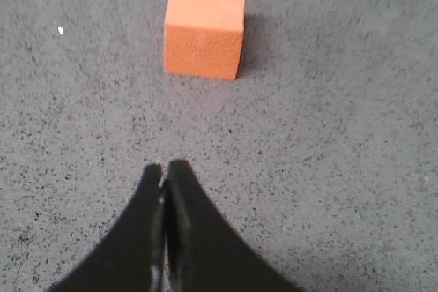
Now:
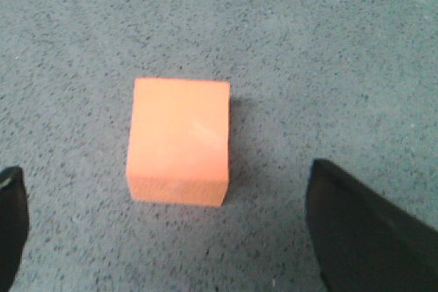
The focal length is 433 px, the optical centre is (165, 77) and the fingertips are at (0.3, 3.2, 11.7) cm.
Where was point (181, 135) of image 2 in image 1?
[207, 3]
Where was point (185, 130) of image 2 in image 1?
[211, 2]
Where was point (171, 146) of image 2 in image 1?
[199, 9]
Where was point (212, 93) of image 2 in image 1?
out of view
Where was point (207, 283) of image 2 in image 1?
[222, 126]
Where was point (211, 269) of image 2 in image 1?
[225, 118]
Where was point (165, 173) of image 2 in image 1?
[194, 25]
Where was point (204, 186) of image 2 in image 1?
[224, 40]
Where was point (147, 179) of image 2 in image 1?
[180, 30]
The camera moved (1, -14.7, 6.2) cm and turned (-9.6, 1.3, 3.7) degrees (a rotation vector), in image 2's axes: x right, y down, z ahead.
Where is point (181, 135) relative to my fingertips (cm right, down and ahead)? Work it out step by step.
Same point in image 1: (207, 3)
Lens distortion: small
Without the rotation = (207, 3) rotated by (9.6, -1.3, -3.7) degrees = (191, -77)
Shift in y = -77 − 135 = -212 px
Pixels from centre = -77 − 77 = -154 px
Depth = (focal length × move down − pixels from centre × move ahead) ÷ shift = (433 × (-14.7) − (-154) × 6.2) ÷ (-212) = (-6365.1 − (-954.8)) ÷ (-212) = -5410.3 ÷ (-212) = 25.5 cm
Right of the camera = (x − centre x) × depth ÷ focal length = (181 − 165) × 25.5 ÷ 433 = 0.9 cm
Down from the camera = (y − centre y) × depth ÷ focal length = (135 − 77) × 25.5 ÷ 433 = 3.4 cm
Offset = (right, down, depth) − fingertips = (0.9, 3.4, 25.5) − (0.3, 3.2, 11.7) = (0.6, 0.2, 13.8) cm
Between the fingers? no
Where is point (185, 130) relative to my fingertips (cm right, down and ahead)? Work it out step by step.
Same point in image 1: (211, 2)
Lens distortion: small
Without the rotation = (211, 2) rotated by (9.6, -1.3, -3.7) degrees = (195, -78)
Shift in y = -78 − 130 = -208 px
Pixels from centre = -78 − 77 = -155 px
Depth = (focal length × move down − pixels from centre × move ahead) ÷ shift = (433 × (-14.7) − (-155) × 6.2) ÷ (-208) = (-6365.1 − (-961)) ÷ (-208) = -5404.1 ÷ (-208) = 26.0 cm
Right of the camera = (x − centre x) × depth ÷ focal length = (185 − 165) × 26.0 ÷ 433 = 1.2 cm
Down from the camera = (y − centre y) × depth ÷ focal length = (130 − 77) × 26.0 ÷ 433 = 3.2 cm
Offset = (right, down, depth) − fingertips = (1.2, 3.2, 26.0) − (0.3, 3.2, 11.7) = (0.9, 0.0, 14.3) cm
Between the fingers? no
